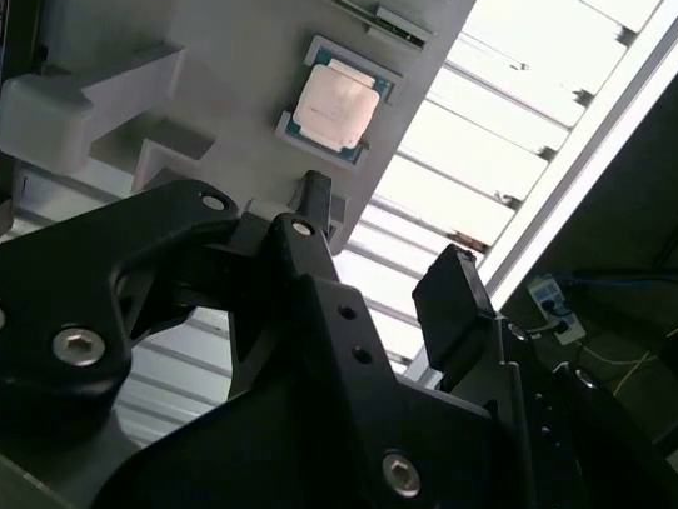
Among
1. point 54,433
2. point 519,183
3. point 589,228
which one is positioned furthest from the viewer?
point 589,228

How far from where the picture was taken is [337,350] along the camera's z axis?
0.08 m

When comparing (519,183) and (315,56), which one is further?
(519,183)

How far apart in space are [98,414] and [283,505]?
1.03 inches

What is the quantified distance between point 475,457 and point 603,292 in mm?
1396

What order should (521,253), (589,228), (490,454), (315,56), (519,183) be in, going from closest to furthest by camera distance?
(490,454) < (315,56) < (519,183) < (521,253) < (589,228)

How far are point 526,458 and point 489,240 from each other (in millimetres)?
296

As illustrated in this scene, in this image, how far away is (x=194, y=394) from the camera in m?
0.44

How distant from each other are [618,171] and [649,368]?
0.65 metres

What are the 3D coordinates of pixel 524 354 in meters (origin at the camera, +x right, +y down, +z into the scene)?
(0.042, 0.023, 0.110)

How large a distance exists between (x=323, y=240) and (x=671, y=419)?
1856 mm

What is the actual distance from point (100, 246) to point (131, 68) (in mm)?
187

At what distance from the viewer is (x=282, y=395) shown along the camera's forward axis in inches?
2.99

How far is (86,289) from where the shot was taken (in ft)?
0.24

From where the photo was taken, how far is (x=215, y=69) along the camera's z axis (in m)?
0.30

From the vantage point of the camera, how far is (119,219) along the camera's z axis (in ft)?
0.29

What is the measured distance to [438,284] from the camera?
0.15m

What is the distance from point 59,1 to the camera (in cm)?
28.7

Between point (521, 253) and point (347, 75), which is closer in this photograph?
point (347, 75)

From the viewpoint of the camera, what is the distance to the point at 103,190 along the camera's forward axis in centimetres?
34.9

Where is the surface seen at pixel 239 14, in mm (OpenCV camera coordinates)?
(-57, -139, 286)

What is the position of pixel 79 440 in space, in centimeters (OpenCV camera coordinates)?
(-3.2, 2.3, 6.1)

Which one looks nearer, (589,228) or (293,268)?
(293,268)
